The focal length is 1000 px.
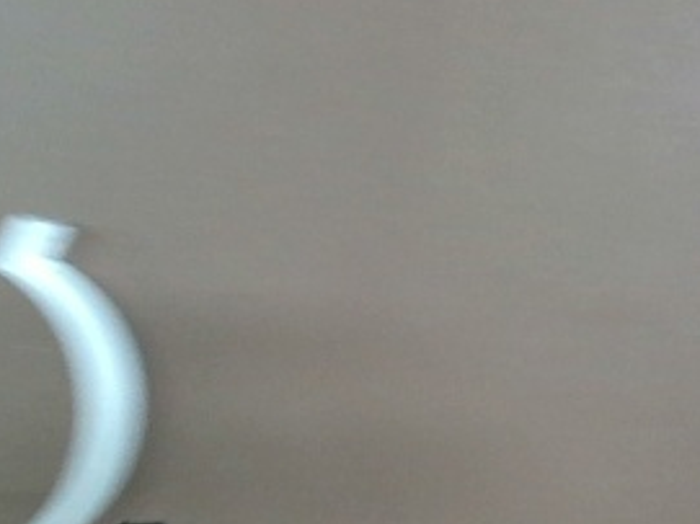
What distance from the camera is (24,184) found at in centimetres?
51.2

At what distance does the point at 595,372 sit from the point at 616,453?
0.132 feet

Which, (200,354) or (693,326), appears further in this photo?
(200,354)

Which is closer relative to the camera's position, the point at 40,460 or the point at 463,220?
the point at 463,220

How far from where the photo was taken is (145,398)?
51.2 cm

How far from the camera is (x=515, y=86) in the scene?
0.471 m

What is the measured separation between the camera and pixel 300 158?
490 millimetres

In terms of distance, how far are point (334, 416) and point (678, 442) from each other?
0.166m

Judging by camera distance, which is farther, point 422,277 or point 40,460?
point 40,460

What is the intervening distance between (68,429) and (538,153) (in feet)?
0.857

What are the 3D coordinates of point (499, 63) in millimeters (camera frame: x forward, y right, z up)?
(471, 71, 95)

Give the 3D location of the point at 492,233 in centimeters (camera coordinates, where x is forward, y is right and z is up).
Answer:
(47.9, 6.8, 1.4)

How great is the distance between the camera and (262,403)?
50.4 centimetres

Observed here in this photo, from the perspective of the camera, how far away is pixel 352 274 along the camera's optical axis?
49.1 centimetres

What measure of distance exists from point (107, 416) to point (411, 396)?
0.466 ft

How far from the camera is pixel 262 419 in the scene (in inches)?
19.86

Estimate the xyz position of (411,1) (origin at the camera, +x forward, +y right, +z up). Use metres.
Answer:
(0.475, 0.029, 0.125)

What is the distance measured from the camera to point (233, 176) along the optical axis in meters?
0.496

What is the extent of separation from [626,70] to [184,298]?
238 millimetres

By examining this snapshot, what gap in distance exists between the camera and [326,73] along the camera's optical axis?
48.5cm

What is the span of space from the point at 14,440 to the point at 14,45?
18.9 centimetres
